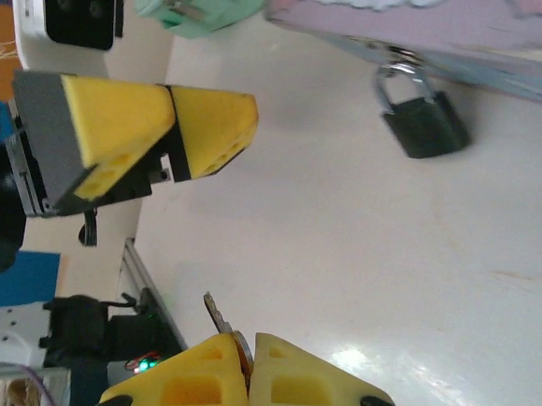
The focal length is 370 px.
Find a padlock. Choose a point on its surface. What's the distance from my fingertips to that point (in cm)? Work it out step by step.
Where the fingertips would meet: at (246, 355), depth ~ 9.4 cm
Padlock: at (426, 125), depth ~ 16.8 cm
Ahead = object depth - fingertip depth = 16.8 - 9.4 = 7.4 cm
Right of the fingertips ~ 8.4 cm
Down from the fingertips ~ -7.9 cm
Distance = sqrt(ahead**2 + right**2 + down**2) = sqrt(7.4**2 + 8.4**2 + (-7.9)**2) = 13.7 cm
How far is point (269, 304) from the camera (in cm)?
29.9
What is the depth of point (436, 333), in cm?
17.3
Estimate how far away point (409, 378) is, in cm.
18.3
